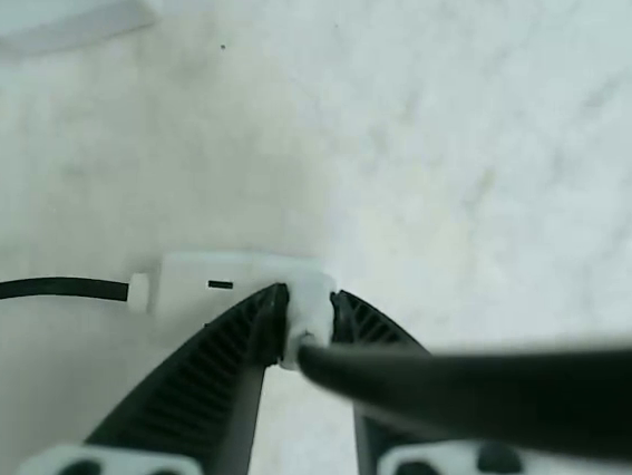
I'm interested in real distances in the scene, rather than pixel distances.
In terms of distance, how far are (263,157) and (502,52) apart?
0.085 metres

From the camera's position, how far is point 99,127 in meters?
0.170

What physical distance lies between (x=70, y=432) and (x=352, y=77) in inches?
5.86

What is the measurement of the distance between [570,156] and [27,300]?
0.182 m

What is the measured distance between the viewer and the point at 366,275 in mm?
166

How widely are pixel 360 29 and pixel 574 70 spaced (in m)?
0.070

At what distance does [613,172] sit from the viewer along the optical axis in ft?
0.533

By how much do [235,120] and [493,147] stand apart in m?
0.085

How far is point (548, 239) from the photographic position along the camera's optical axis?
0.536ft

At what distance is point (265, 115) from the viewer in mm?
168

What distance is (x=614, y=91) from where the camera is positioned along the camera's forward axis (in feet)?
0.534

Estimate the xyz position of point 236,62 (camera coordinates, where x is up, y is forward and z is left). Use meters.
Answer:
(0.058, 0.169, 0.026)

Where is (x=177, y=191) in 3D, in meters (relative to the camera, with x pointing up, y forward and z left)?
(0.015, 0.168, 0.046)

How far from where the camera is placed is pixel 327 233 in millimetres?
166

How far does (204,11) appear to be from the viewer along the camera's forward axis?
170 mm

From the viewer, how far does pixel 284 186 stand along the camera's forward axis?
6.59 inches

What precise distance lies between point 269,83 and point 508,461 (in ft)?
0.436

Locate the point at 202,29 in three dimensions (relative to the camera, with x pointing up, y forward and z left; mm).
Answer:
(70, 170, 38)
